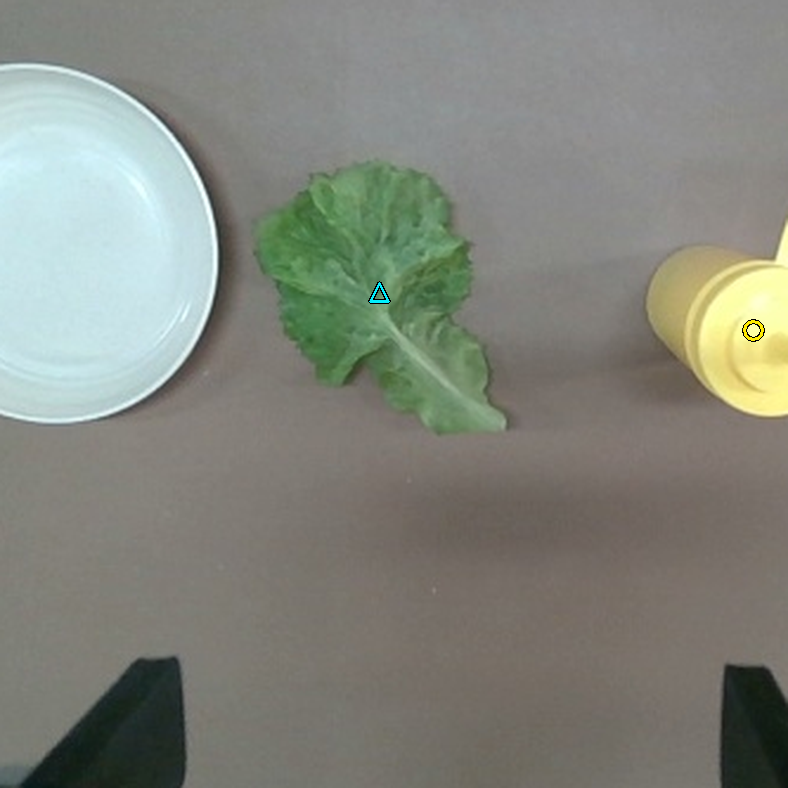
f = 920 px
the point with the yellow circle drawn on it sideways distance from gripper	Right 104 millimetres.
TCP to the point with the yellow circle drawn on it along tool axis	204 millimetres.
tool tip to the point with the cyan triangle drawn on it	367 millimetres.
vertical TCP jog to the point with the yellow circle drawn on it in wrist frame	Up 46 millimetres.
